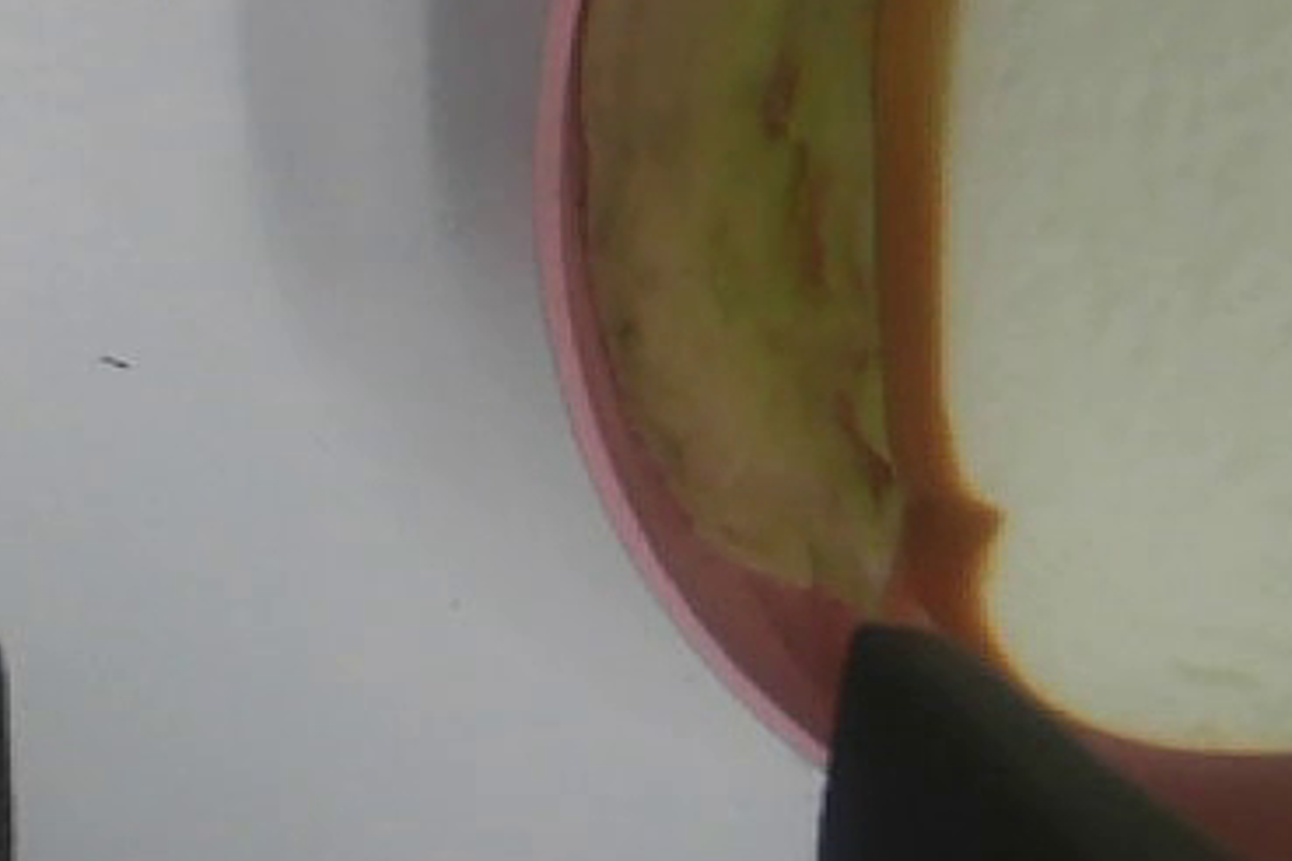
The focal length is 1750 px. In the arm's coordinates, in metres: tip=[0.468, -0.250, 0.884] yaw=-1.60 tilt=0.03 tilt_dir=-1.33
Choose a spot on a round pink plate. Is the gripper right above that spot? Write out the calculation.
Round pink plate: pixel (568, 274)
Spot straight below the gripper: (373, 208)
Error right in the image ~ 0.023 m
Error up in the image ~ 0.000 m
Image right, in the arm's axes = (cos(yaw), sin(yaw)) = (cos(-1.60), sin(-1.60)) = (-0.029, -1.000)
Image up, in the arm's axes = (-sin(yaw), cos(yaw)) = (1.000, -0.029)
Move = error right * image right + error up * image up = 0.023 * (-0.029, -1.000) + 0.000 * (1.000, -0.029) = (-0.001, -0.023) m
New position = tip + move = (0.468, -0.250) + (-0.001, -0.023) = (0.467, -0.273) m
Length of the move = sqrt((-0.001)**2 + (-0.023)**2) = 0.023 m
Lined up (within 0.02 m)? 0.023 >= 0.02, so no
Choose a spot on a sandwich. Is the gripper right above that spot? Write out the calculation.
Sandwich: pixel (1227, 131)
Spot straight below the gripper: (373, 208)
Error right in the image ~ 0.090 m
Error up in the image ~ 0.025 m
Image right, in the arm's axes = (cos(yaw), sin(yaw)) = (cos(-1.60), sin(-1.60)) = (-0.029, -1.000)
Image up, in the arm's axes = (-sin(yaw), cos(yaw)) = (1.000, -0.029)
Move = error right * image right + error up * image up = 0.090 * (-0.029, -1.000) + 0.025 * (1.000, -0.029) = (0.022, -0.091) m
New position = tip + move = (0.468, -0.250) + (0.022, -0.091) = (0.490, -0.341) m
Length of the move = sqrt(0.022**2 + (-0.091)**2) = 0.094 m
Lined up (within 0.02 m)? 0.094 >= 0.02, so no
